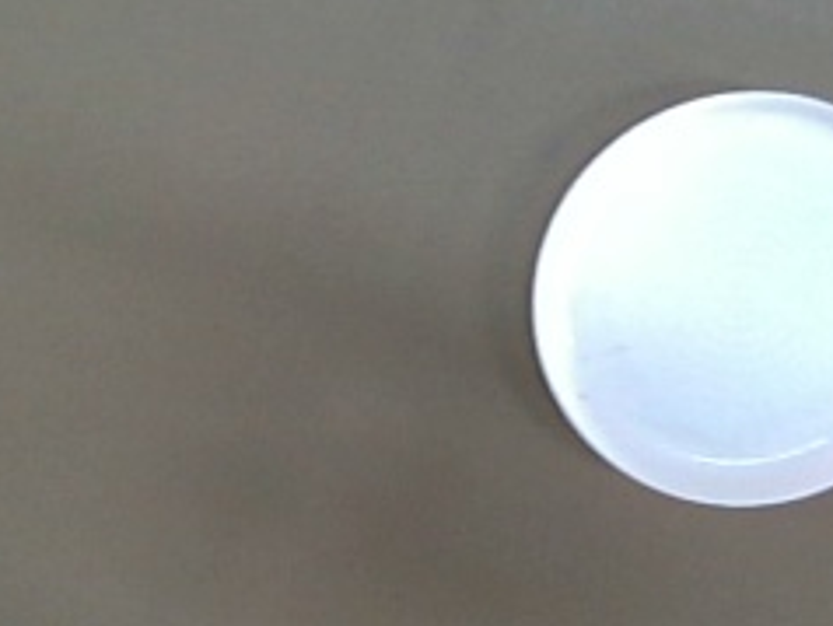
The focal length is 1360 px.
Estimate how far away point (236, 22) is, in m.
0.595
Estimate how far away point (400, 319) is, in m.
0.622
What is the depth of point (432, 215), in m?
0.610
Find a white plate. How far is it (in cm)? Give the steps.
Location: (754, 267)
Endpoints: (749, 92), (749, 505)
Size in pixels = 505 - 92 = 413 px
True size ≈ 18.8 cm
Depth = focal length · true size / size in pixels = 1360 · 18.8 / 413 = 61.9 cm
